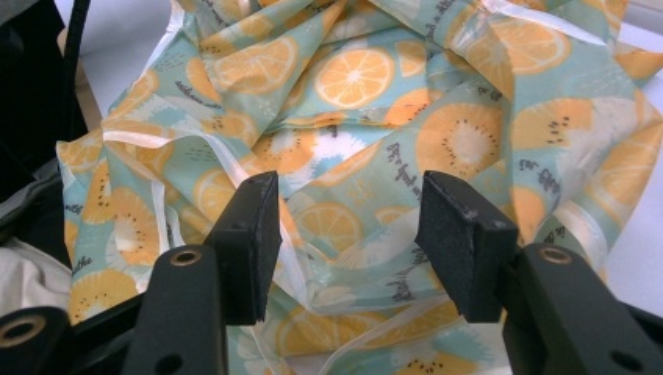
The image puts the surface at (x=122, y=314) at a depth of 6 cm.
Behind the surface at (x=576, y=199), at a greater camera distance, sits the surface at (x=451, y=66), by 9 cm.
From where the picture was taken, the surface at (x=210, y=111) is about 17 cm away.
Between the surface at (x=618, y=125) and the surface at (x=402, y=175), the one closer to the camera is the surface at (x=618, y=125).
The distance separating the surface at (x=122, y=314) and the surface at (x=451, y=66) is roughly 18 cm.
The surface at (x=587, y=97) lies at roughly 11 cm from the camera.
